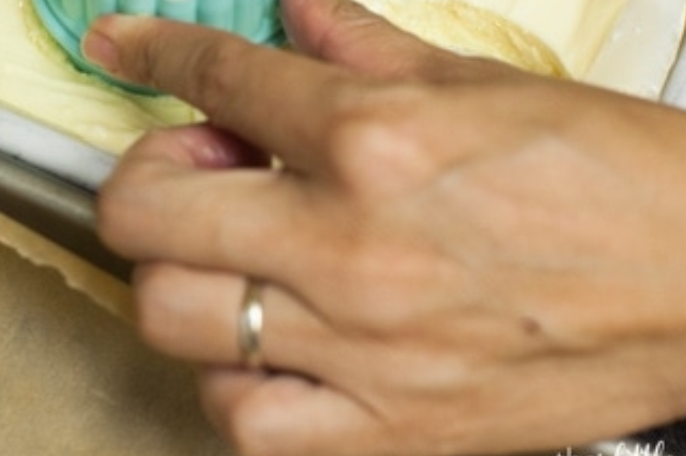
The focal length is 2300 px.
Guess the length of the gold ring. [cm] Roughly 1.9 cm
